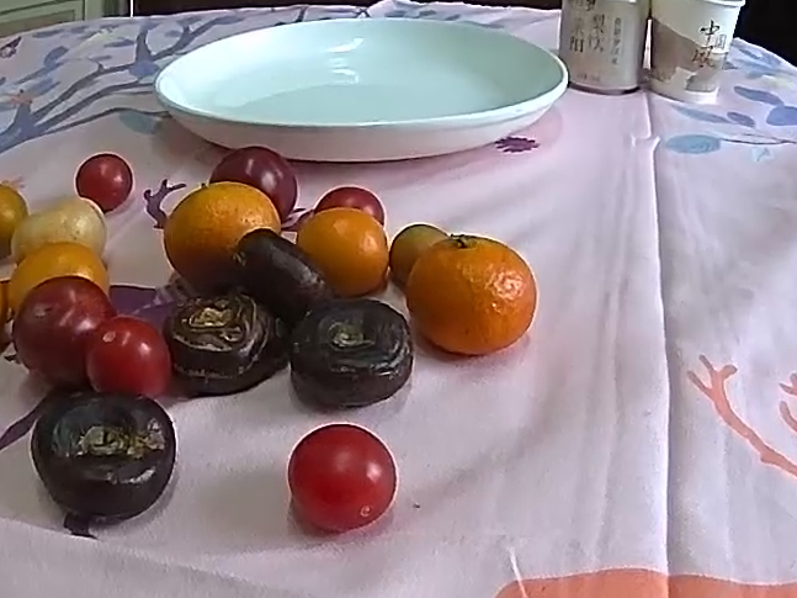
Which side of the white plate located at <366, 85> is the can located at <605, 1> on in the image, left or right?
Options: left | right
right
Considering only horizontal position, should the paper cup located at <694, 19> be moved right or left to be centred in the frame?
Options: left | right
left
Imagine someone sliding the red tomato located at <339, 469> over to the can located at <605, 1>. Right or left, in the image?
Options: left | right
right
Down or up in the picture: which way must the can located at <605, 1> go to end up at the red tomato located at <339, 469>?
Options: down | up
down
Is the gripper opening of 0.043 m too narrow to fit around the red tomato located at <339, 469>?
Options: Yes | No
No
